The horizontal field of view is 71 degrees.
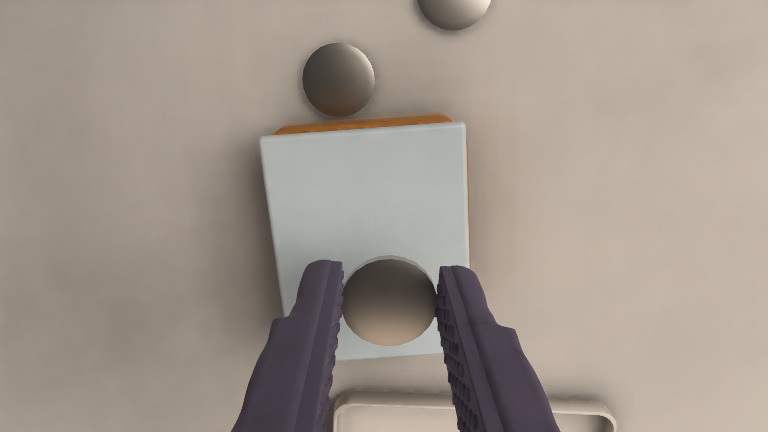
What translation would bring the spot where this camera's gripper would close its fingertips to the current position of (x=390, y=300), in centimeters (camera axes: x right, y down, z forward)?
(0.0, 0.4, -0.2)

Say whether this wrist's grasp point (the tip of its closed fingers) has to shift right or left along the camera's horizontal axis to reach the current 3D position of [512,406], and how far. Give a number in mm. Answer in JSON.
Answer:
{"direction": "right", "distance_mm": 22}

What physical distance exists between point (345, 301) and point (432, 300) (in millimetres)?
27

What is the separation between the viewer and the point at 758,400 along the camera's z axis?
274mm

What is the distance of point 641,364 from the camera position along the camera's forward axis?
0.267 meters

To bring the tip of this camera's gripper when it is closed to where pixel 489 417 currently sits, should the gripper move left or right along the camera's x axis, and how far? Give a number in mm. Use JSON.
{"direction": "right", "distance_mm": 17}

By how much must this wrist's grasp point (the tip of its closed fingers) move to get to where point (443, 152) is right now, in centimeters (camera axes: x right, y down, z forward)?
(2.1, -4.6, 3.4)

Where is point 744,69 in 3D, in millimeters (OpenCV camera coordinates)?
(151, -61, 224)

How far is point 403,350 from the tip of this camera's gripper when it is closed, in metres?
0.069

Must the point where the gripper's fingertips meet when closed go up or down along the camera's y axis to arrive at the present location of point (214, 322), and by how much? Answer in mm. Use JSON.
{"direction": "down", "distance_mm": 29}

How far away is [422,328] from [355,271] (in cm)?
2.8

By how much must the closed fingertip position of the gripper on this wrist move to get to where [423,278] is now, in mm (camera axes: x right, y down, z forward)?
(10, -3, -4)

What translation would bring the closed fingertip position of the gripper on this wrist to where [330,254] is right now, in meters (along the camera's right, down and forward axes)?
(-0.023, -0.007, 0.046)

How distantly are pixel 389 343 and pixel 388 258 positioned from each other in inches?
1.13

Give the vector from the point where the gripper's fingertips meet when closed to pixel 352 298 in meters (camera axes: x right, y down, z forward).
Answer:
(-0.011, 0.003, -0.002)

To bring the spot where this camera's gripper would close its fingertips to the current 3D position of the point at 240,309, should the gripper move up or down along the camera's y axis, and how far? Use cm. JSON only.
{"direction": "down", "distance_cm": 2.2}

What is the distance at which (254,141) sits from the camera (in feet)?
0.761

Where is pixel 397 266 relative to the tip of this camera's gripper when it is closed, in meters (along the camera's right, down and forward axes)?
(0.002, -0.007, -0.005)

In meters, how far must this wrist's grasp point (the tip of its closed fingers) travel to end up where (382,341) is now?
0.018

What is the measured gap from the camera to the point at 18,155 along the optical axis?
9.17 inches
